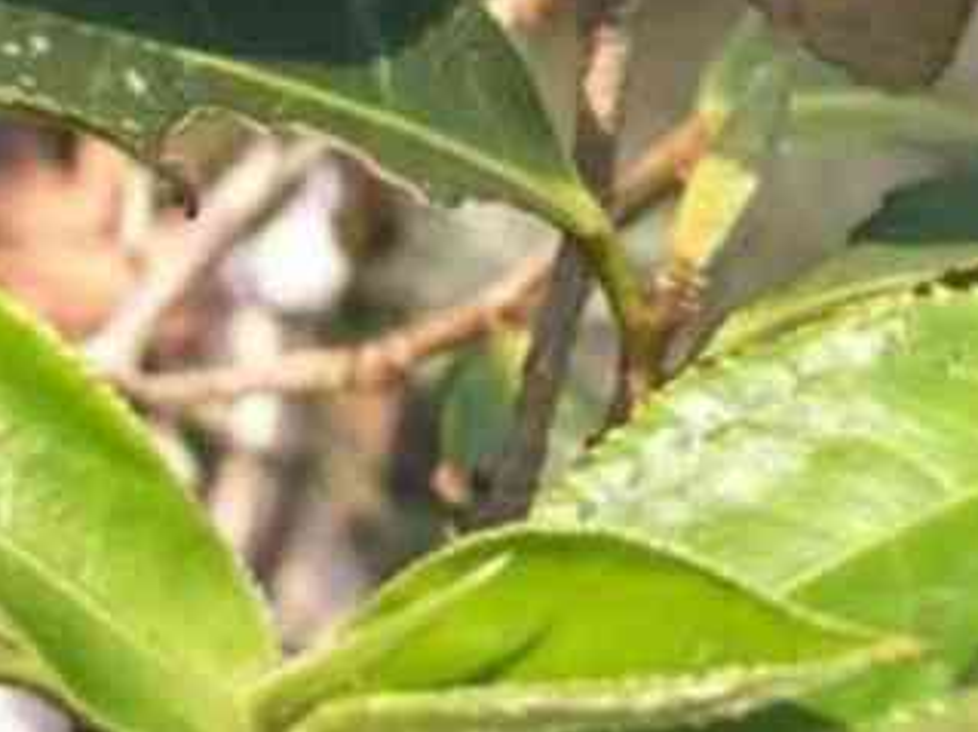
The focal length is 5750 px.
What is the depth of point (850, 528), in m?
0.401
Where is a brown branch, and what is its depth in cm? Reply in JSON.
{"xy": [430, 329], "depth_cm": 59.3}
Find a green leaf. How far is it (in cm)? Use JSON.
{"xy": [948, 476], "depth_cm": 40.5}
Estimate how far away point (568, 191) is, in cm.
43.7
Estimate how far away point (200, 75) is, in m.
0.431
